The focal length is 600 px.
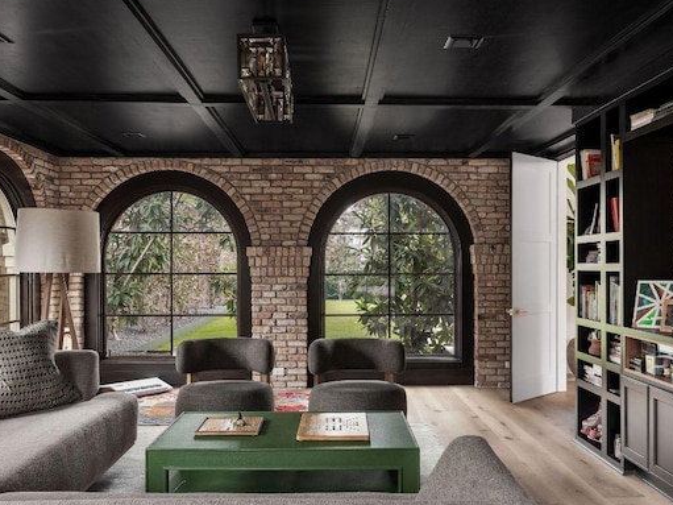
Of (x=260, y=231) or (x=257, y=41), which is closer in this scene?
(x=257, y=41)

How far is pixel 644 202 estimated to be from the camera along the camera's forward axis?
158 inches

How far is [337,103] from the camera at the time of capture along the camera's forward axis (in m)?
4.53

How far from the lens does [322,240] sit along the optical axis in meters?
6.68

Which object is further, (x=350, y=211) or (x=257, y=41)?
(x=350, y=211)

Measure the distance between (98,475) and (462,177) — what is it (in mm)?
4783

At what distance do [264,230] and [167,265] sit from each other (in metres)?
1.18

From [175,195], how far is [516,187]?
12.3ft

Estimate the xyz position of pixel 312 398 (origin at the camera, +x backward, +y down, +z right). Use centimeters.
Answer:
(-423, 103, -17)

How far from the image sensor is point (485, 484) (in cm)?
154

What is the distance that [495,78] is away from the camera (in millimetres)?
4031

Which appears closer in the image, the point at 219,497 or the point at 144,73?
the point at 219,497

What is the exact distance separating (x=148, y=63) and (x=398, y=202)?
381cm

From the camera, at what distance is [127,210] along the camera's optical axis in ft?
22.5

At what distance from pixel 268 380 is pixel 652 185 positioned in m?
3.34

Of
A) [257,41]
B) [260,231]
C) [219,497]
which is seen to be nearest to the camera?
[219,497]

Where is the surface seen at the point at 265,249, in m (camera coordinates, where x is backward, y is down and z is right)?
(-6.59, -0.03, -0.78)

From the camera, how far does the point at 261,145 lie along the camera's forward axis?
20.4 ft

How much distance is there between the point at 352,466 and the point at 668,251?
270 cm

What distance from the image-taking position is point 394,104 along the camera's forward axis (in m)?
4.57

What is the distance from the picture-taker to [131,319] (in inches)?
272

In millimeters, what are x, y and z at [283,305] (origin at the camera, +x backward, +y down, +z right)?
(-6580, 576, -575)

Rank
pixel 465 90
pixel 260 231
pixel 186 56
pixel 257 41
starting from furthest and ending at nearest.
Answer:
pixel 260 231, pixel 465 90, pixel 186 56, pixel 257 41
